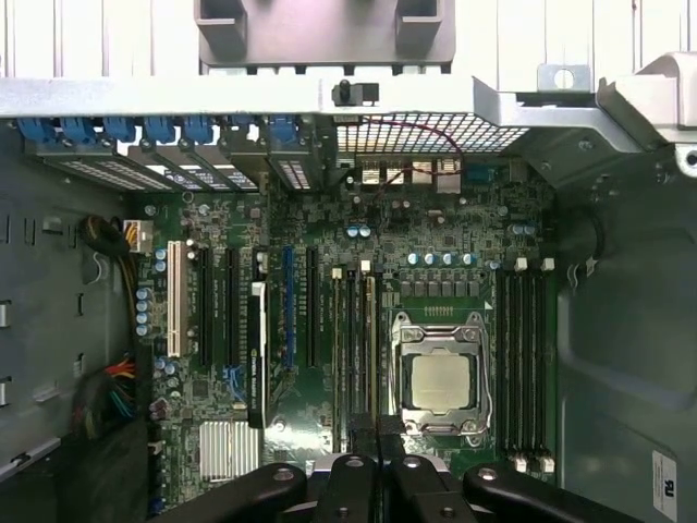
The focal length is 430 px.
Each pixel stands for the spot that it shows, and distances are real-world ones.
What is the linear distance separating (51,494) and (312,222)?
224 mm

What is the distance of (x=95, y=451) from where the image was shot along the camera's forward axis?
0.806 feet

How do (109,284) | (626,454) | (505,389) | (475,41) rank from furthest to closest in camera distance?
(475,41)
(505,389)
(109,284)
(626,454)

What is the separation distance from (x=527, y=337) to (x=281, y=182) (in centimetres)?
21.5

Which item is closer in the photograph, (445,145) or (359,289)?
(445,145)

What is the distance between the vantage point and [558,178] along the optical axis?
0.882 ft

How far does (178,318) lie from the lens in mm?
314

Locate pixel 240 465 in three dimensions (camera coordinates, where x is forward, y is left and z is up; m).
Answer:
(0.321, 0.080, -0.148)

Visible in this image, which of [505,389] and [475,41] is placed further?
[475,41]

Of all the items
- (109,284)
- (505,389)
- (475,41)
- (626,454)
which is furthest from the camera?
(475,41)

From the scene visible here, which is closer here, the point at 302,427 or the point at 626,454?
the point at 626,454

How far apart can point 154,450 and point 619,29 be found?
1.634 ft

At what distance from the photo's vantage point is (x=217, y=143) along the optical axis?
8.74 inches

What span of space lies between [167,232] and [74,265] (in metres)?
0.076

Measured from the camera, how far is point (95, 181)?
0.919 ft

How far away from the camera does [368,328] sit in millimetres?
328

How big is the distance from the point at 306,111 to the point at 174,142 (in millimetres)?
83

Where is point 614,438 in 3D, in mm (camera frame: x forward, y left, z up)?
(260, -164, -104)

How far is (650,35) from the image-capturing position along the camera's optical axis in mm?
352

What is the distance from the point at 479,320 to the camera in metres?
0.329

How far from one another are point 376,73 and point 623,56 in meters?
0.204

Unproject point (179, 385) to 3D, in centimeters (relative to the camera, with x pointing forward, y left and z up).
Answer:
(32.9, 12.8, -9.0)

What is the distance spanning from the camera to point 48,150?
22.1 centimetres
